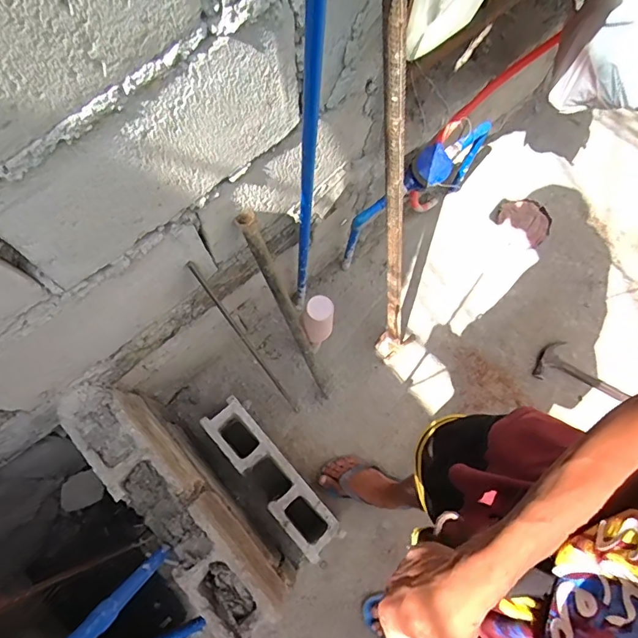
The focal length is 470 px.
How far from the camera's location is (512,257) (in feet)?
4.488

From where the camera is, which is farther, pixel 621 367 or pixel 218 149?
pixel 621 367

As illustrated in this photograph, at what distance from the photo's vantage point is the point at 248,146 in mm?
642

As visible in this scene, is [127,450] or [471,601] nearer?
[471,601]

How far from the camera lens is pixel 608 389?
1.266 m

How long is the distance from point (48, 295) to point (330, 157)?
0.505m

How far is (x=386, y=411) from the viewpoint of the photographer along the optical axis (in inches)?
49.56

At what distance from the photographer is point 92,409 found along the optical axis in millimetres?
802

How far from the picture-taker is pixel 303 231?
89.8 centimetres

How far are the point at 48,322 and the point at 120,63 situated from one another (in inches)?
14.54

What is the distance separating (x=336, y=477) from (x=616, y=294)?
95.1cm

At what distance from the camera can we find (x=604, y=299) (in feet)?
4.468

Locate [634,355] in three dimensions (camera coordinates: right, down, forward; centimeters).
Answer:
(87.7, 10.1, 131.7)

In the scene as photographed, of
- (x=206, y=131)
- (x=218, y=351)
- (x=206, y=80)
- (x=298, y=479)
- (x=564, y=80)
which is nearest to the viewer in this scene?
(x=206, y=80)

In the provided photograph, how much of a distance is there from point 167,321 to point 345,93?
493 millimetres

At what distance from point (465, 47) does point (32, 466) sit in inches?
52.15

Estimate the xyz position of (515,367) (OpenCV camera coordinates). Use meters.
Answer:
(0.534, 0.131, 1.286)

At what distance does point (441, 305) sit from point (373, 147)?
22.42 inches

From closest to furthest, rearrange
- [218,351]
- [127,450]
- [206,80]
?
[206,80]
[127,450]
[218,351]

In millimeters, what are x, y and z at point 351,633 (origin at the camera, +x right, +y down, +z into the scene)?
(77, 738, 1110)

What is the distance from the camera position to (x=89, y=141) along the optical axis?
17.99 inches

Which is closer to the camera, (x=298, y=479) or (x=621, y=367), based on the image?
(x=298, y=479)

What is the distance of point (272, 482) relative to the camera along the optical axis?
3.730 feet
